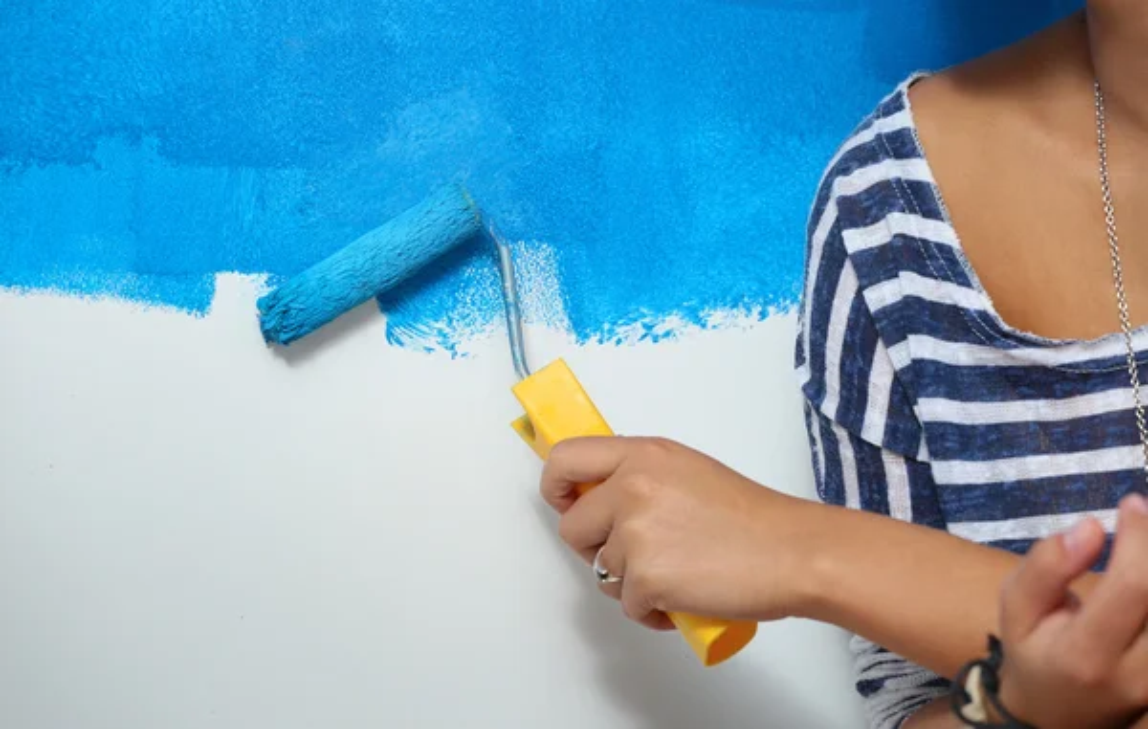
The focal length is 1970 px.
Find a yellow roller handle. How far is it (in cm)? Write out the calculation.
Pixel: (578, 421)
Endpoints: (532, 375), (728, 655)
Size in the image = sqrt((728 - 532)^2 + (655 - 375)^2) = 342 px
Real size ≈ 13.1 cm
Distance from the camera = focal length * real size / size in the image = 1970 * 13.1 / 342 = 75.5 cm
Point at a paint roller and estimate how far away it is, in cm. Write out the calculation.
Pixel: (532, 391)
Endpoints: (353, 242), (754, 624)
Size in the image = sqrt((754 - 353)^2 + (624 - 242)^2) = 554 px
Real size ≈ 22.8 cm
Distance from the camera = focal length * real size / size in the image = 1970 * 22.8 / 554 = 81.1 cm
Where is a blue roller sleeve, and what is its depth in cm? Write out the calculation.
Pixel: (370, 265)
Endpoints: (261, 328), (473, 203)
Size in the image = sqrt((473 - 261)^2 + (328 - 203)^2) = 246 px
Real size ≈ 10.1 cm
Distance from the camera = focal length * real size / size in the image = 1970 * 10.1 / 246 = 80.9 cm
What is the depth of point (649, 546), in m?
0.704
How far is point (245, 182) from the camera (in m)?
0.822
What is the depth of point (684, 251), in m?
0.856
